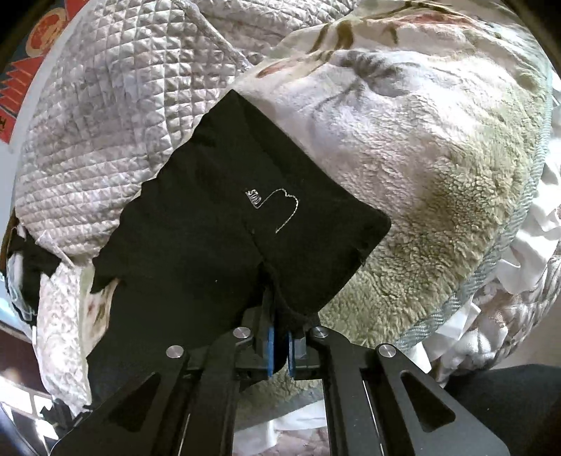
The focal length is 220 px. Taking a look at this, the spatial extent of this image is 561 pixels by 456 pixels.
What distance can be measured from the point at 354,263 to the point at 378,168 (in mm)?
62

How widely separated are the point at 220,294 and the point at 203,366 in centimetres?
11.1

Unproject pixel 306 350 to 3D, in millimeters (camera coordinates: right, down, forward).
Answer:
(11, 46, 76)

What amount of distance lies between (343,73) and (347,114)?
87 mm

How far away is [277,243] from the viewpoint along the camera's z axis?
159 mm

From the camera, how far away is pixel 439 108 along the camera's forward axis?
0.096 m

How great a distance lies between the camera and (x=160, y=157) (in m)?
0.434

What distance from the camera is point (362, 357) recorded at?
0.069 meters

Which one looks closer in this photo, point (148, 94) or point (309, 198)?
point (309, 198)

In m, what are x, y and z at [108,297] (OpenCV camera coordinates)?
(-0.361, 0.134, 0.336)

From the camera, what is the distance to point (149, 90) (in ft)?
1.014

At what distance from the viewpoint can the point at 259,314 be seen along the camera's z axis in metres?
0.096

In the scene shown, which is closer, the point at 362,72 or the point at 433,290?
the point at 433,290

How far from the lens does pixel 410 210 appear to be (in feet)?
0.346

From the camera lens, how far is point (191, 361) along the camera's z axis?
66 millimetres

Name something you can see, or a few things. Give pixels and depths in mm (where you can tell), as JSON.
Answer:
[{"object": "pants", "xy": [227, 228]}, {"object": "red poster", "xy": [20, 88]}, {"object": "small white stitched logo", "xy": [276, 207], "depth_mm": 175}, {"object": "grey quilted cover", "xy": [105, 105]}]

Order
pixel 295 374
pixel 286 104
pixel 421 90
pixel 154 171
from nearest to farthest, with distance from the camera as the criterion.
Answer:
1. pixel 295 374
2. pixel 421 90
3. pixel 286 104
4. pixel 154 171

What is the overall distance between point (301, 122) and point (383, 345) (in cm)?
19.4
